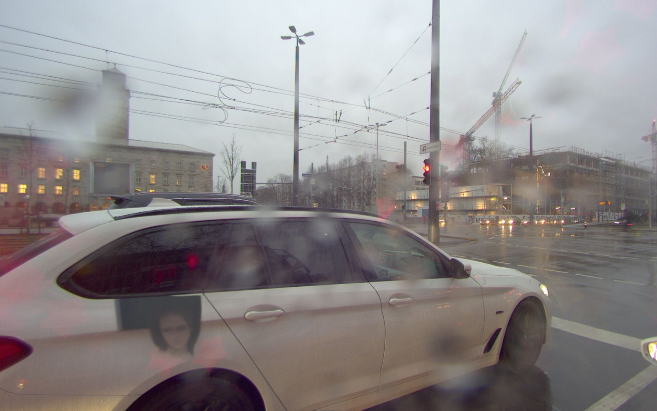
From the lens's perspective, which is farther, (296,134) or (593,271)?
(296,134)

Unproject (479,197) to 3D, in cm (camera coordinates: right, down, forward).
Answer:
(3335, -229, 7548)

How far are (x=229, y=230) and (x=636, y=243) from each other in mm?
29721

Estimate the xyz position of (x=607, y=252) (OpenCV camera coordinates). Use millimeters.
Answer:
(9327, 1443, 11365)

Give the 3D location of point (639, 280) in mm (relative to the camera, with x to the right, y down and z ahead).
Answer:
(6543, 1476, 7147)

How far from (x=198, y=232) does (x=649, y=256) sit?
1399 centimetres

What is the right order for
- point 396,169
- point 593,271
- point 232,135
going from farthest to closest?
point 232,135 → point 396,169 → point 593,271

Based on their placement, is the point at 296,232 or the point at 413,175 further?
the point at 413,175

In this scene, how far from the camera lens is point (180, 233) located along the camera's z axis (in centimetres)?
196

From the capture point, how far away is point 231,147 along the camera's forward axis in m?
22.1

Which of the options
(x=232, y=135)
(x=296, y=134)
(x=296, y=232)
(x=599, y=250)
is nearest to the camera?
(x=296, y=232)

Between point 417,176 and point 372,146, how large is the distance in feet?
8.10

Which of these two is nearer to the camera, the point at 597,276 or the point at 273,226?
the point at 273,226

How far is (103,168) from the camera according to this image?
1818 inches

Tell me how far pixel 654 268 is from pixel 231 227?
11074mm

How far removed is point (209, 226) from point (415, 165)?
14.1m

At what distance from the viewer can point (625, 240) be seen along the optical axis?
2309 centimetres

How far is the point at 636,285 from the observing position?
6.87 metres

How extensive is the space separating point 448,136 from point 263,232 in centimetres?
1354

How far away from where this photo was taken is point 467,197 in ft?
257

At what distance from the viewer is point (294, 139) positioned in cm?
2542

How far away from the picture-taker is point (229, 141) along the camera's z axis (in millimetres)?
22055

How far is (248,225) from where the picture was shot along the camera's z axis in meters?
2.10
